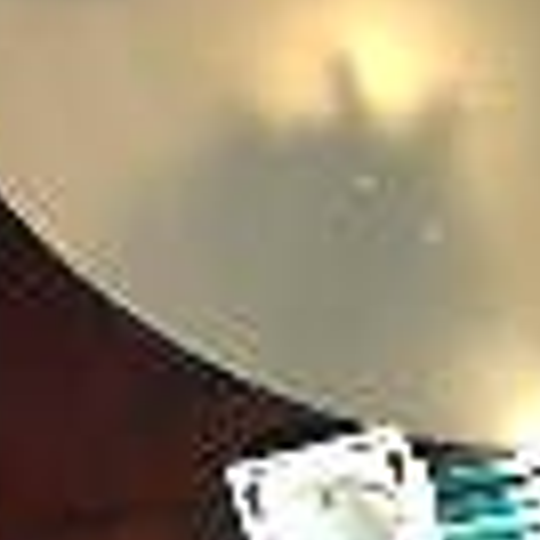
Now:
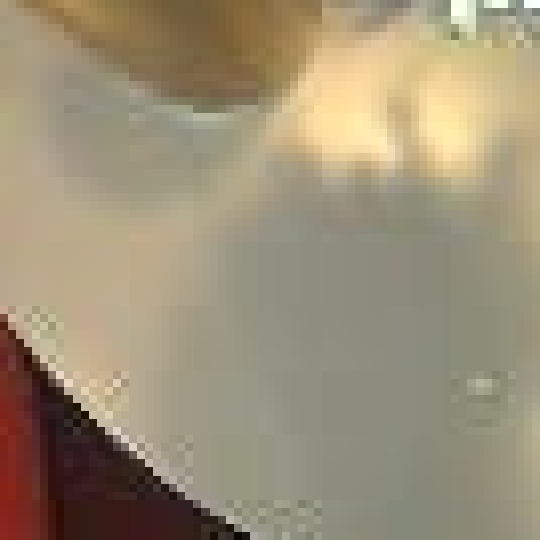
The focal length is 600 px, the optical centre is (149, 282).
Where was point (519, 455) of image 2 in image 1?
[408, 266]
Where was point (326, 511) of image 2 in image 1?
[218, 304]
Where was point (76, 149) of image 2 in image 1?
out of view
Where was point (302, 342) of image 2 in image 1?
[208, 135]
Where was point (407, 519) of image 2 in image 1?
[295, 318]
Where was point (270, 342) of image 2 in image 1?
[178, 133]
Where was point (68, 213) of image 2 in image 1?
[3, 4]
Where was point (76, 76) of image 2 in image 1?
out of view
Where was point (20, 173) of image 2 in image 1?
out of view
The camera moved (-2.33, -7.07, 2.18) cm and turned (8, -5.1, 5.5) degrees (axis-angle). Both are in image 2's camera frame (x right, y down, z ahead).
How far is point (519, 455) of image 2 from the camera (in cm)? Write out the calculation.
Same point in image 1: (408, 266)
Lens distortion: too large to triangulate
Depth by eye ≈ 27.4 cm
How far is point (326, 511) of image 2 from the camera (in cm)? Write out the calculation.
Same point in image 1: (218, 304)
Lens distortion: too large to triangulate
Depth by eye ≈ 30.5 cm
